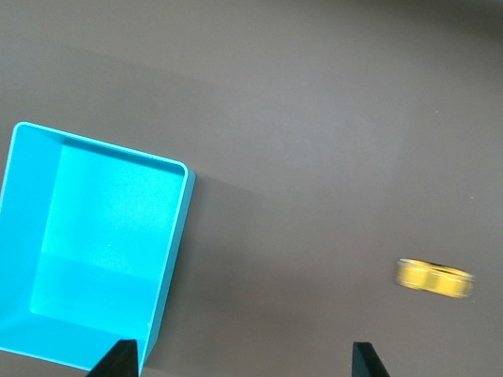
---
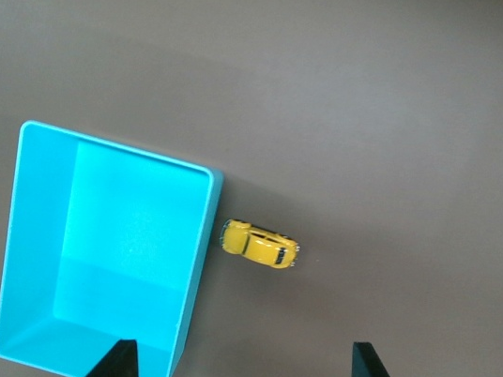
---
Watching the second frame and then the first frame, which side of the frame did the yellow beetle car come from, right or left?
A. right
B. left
B
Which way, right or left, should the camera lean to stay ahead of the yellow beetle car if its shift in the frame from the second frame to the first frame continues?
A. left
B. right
B
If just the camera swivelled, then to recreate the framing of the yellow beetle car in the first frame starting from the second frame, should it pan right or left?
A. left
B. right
A
